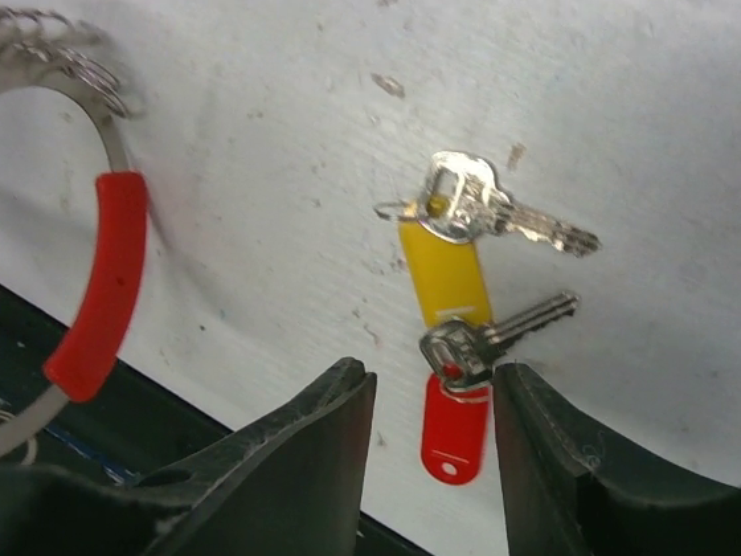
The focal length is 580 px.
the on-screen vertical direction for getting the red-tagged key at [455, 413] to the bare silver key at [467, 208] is up
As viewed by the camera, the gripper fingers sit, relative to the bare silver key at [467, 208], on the left.
